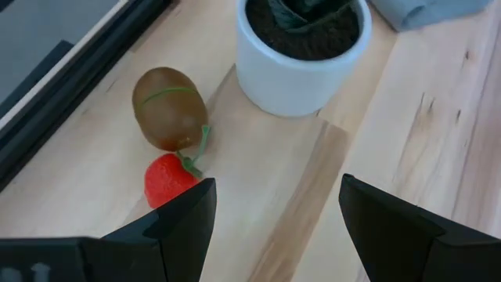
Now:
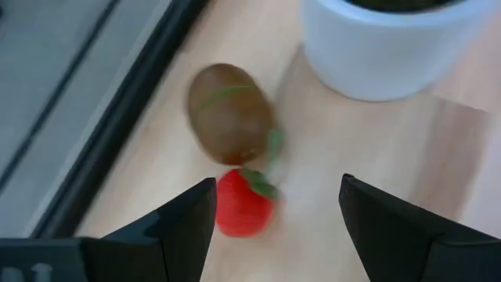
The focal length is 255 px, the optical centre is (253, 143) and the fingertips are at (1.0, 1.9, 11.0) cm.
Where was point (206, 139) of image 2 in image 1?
[148, 127]
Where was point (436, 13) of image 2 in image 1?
[325, 63]
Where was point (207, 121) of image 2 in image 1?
[150, 112]
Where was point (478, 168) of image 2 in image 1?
[339, 173]
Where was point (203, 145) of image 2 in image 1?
[146, 132]
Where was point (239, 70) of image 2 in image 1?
[182, 76]
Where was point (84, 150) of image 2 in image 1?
[14, 120]
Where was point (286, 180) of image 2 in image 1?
[210, 167]
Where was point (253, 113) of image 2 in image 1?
[191, 111]
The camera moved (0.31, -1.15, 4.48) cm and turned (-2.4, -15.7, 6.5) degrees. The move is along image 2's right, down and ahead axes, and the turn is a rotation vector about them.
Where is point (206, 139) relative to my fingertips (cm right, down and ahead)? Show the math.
Match in image 1: (148, 127)
Lens distortion: small
Corrected for the turn = (148, 127) rotated by (2.4, 15.7, -6.5) degrees = (221, 125)
Shift in x = 221 - 206 = 15 px
Pixels from centre = 221 - 253 = -32 px
Depth = (focal length * move right - pixels from centre * move ahead) / shift = (255 * 0.31 - (-32) * 4.48) / 15 = (79.05 - (-143.36)) / 15 = 222.41 / 15 = 14.8 cm
Right of the camera = (x - centre x) * depth / focal length = (206 - 253) * 14.8 / 255 = -2.7 cm
Down from the camera = (y - centre y) * depth / focal length = (139 - 143) * 14.8 / 255 = -0.2 cm
Offset = (right, down, depth) - fingertips = (-2.7, -0.2, 14.8) - (1.0, 1.9, 11.0) = (-3.7, -2.1, 3.8) cm
Between the fingers? no
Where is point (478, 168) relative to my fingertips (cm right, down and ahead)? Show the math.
Match in image 1: (339, 173)
Lens distortion: small
Corrected for the turn = (339, 173) rotated by (2.4, 15.7, -6.5) degrees = (429, 150)
Shift in x = 429 - 478 = -49 px
Pixels from centre = 429 - 253 = 176 px
Depth = (focal length * move right - pixels from centre * move ahead) / shift = (255 * 0.31 - 176 * 4.48) / (-49) = (79.05 - 788.48) / (-49) = -709.43 / (-49) = 14.5 cm
Right of the camera ≈ 13.0 cm
Down from the camera ≈ 1.4 cm
Offset = (right, down, depth) - fingertips = (13.0, 1.4, 14.5) - (1.0, 1.9, 11.0) = (12.0, -0.5, 3.5) cm
Between the fingers? no
